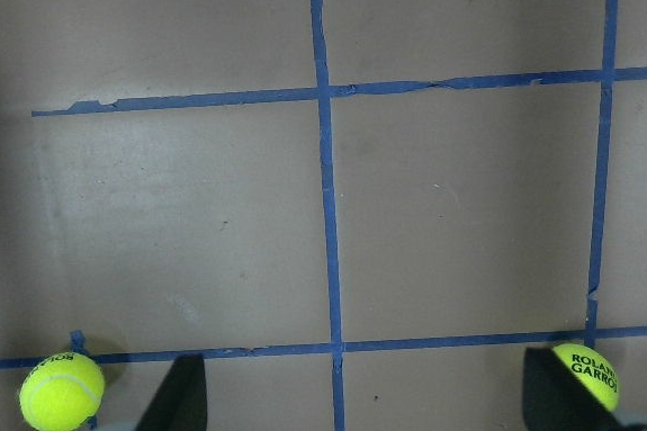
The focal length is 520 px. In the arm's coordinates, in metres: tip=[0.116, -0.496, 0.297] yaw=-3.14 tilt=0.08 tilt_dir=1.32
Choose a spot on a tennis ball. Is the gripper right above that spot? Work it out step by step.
Tennis ball: at (61, 394)
Going straight down, the gripper lands at: (343, 185)
Gap right in the image ~ -0.240 m
Gap up in the image ~ -0.169 m
Image right, in the arm's axes = (cos(yaw), sin(yaw)) = (cos(-3.14), sin(-3.14)) = (-1.000, -0.002)
Image up, in the arm's axes = (-sin(yaw), cos(yaw)) = (0.002, -1.000)
Move = gap right * image right + gap up * image up = -0.240 * (-1.000, -0.002) + (-0.169) * (0.002, -1.000) = (0.240, 0.169) m
Goal = tip + move = (0.116, -0.496) + (0.240, 0.169) = (0.356, -0.327) m
Length of the move = sqrt(0.240**2 + 0.169**2) = 0.294 m
Lined up (within 0.02 m)? 0.294 >= 0.02, so no
